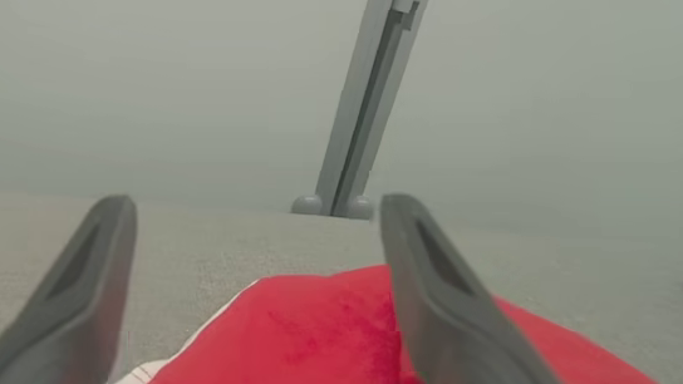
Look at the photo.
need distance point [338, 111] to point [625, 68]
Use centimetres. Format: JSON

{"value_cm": 38.4}

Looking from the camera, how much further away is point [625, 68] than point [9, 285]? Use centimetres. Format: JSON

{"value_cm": 51.8}

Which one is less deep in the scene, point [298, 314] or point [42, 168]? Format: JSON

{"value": "point [298, 314]"}

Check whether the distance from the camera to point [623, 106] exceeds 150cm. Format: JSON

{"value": false}

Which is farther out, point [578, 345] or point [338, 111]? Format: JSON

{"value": "point [338, 111]"}

